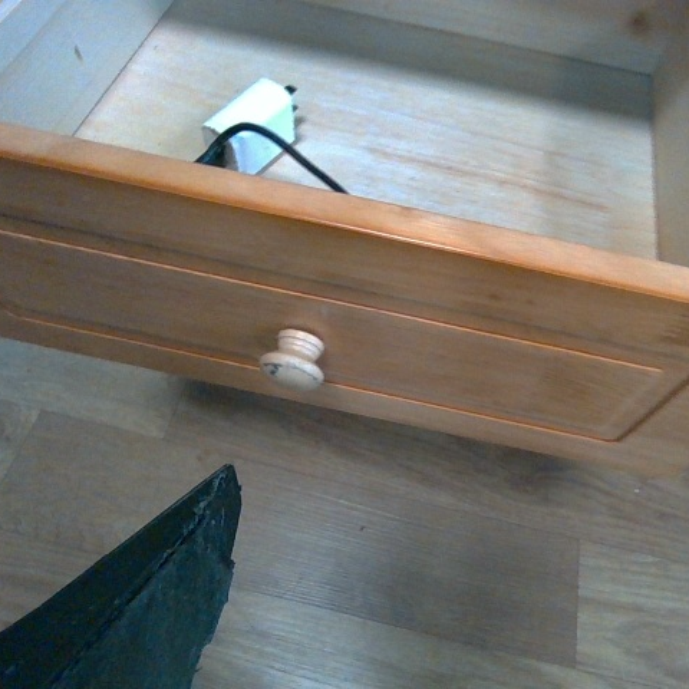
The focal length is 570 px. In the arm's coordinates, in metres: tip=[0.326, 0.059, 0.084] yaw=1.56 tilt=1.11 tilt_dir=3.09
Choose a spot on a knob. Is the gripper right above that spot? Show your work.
Knob: pixel (290, 361)
Spot straight below the gripper: (381, 670)
Offset right in the image ≈ -0.049 m
Offset up in the image ≈ 0.078 m
Image right, in the arm's axes = (cos(yaw), sin(yaw)) = (cos(1.56), sin(1.56)) = (0.011, 1.000)
Image up, in the arm's axes = (-sin(yaw), cos(yaw)) = (-1.000, 0.011)
Move = offset right · image right + offset up · image up = -0.049 · (0.011, 1.000) + 0.078 · (-1.000, 0.011) = (-0.079, -0.048) m
New position = tip + move = (0.326, 0.059) + (-0.079, -0.048) = (0.247, 0.011) m
Distance to move = √((-0.079)² + (-0.048)²) = 0.092 m
Lined up (within 0.02 m)? 0.092 ≥ 0.02, so no
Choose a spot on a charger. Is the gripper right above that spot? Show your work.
Charger: pixel (251, 116)
Spot straight below the gripper: (381, 670)
Offset right in the image ≈ -0.089 m
Offset up in the image ≈ 0.230 m
Image right, in the arm's axes = (cos(yaw), sin(yaw)) = (cos(1.56), sin(1.56)) = (0.011, 1.000)
Image up, in the arm's axes = (-sin(yaw), cos(yaw)) = (-1.000, 0.011)
Move = offset right · image right + offset up · image up = -0.089 · (0.011, 1.000) + 0.230 · (-1.000, 0.011) = (-0.231, -0.086) m
New position = tip + move = (0.326, 0.059) + (-0.231, -0.086) = (0.095, -0.027) m
Distance to move = √((-0.231)² + (-0.086)²) = 0.246 m
Lined up (within 0.02 m)? 0.246 ≥ 0.02, so no
